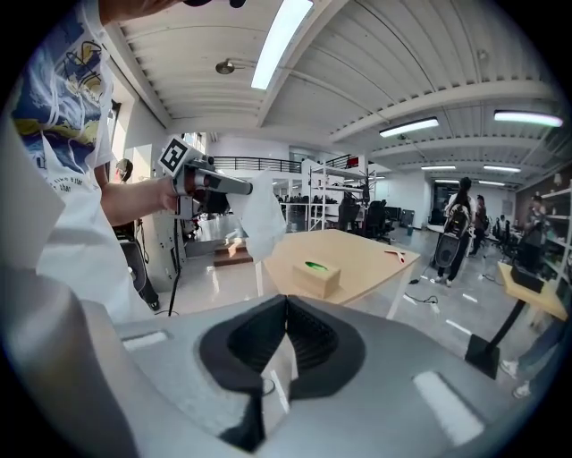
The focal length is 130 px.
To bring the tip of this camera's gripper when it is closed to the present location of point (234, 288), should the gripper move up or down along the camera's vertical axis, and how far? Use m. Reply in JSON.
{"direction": "down", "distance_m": 0.754}

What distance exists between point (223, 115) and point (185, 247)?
2767mm

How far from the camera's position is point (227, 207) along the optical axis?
28.7cm

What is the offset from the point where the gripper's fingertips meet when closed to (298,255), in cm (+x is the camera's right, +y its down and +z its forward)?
(8.0, 12.7, 76.1)

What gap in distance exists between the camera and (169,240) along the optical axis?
1.524m

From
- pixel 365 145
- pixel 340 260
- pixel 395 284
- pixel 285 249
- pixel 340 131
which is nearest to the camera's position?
pixel 340 260

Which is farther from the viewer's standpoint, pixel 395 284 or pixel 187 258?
pixel 187 258

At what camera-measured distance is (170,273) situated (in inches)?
56.31

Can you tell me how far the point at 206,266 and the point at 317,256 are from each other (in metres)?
2.154

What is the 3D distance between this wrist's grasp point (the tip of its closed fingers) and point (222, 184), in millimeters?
206

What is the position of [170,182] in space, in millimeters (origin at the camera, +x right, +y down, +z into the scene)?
(-222, -87, 199)

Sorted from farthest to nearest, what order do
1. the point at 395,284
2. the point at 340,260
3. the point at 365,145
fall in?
the point at 365,145
the point at 395,284
the point at 340,260

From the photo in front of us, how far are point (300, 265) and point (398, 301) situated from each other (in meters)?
0.968

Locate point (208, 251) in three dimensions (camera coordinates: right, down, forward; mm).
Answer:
(-1697, 513, 2630)

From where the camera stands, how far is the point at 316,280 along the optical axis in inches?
17.95

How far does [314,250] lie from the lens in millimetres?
940

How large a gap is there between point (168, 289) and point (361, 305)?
2409 millimetres

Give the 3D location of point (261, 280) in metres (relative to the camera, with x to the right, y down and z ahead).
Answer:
(-0.271, 0.541, 1.321)

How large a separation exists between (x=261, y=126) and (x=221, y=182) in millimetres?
3069

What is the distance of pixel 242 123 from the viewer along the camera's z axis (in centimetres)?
226.1

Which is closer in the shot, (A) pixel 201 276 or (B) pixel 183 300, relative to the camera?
(B) pixel 183 300

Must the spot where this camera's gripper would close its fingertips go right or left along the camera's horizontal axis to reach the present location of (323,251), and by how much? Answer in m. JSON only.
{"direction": "right", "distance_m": 0.254}

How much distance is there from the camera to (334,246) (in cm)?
101.3

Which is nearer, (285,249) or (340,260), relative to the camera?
(340,260)

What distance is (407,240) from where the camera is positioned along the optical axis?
3.452 meters

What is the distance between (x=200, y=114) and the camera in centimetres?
188.6

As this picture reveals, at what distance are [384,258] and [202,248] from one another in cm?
302.2
